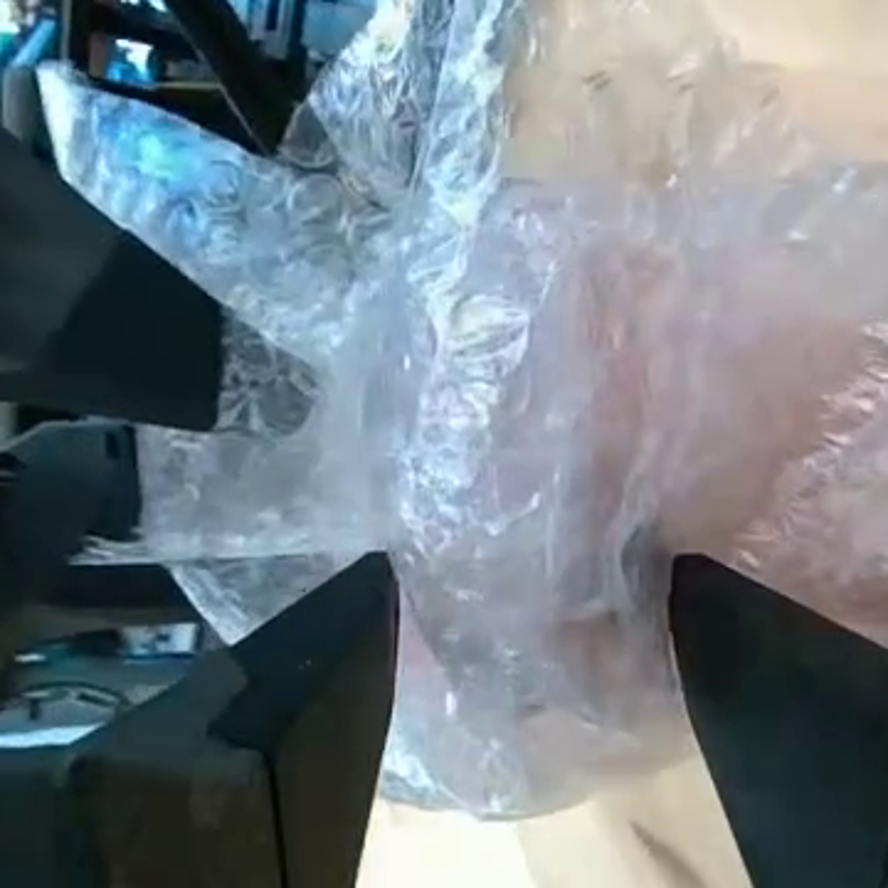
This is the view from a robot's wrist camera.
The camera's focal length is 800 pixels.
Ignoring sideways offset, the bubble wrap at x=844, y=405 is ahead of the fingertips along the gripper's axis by 3.8 centimeters.
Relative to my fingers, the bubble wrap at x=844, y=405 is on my right.
